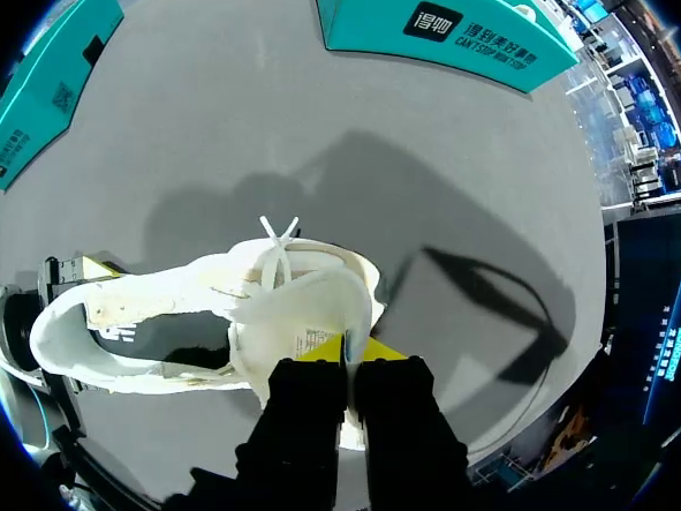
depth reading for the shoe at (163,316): 18 centimetres
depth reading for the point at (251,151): 20 centimetres
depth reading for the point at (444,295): 23 centimetres
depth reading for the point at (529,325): 25 centimetres
